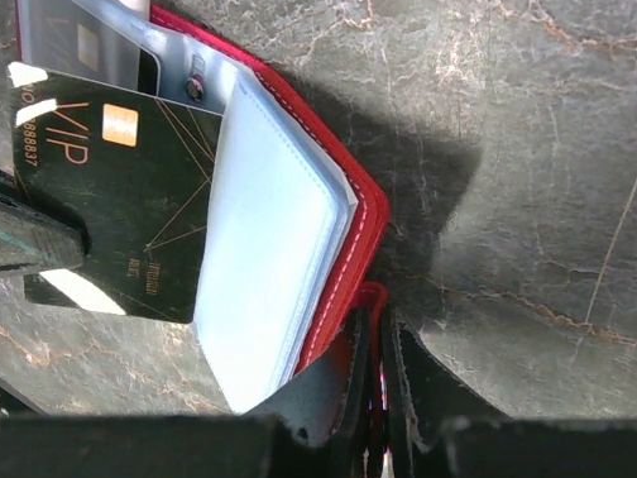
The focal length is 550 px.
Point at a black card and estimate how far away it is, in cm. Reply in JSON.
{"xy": [111, 146], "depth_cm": 15.5}
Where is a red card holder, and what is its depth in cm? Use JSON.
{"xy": [372, 202], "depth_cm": 13.0}
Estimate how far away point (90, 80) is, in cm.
15.8
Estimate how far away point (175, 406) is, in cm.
24.1
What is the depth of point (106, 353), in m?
0.25
